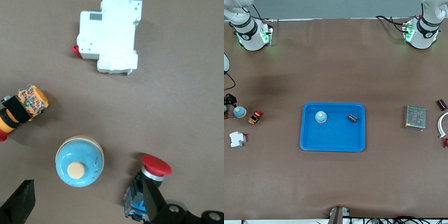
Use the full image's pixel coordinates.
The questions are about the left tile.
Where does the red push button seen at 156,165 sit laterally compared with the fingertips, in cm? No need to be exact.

8 cm right

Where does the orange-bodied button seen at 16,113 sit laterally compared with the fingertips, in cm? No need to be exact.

9 cm left

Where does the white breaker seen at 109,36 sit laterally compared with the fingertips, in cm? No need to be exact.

2 cm right

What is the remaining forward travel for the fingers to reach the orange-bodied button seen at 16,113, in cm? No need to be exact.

6 cm

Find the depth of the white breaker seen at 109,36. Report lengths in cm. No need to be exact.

20 cm

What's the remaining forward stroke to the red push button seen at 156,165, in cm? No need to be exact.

5 cm

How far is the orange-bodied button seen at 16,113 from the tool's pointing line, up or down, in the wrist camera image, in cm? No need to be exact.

6 cm up

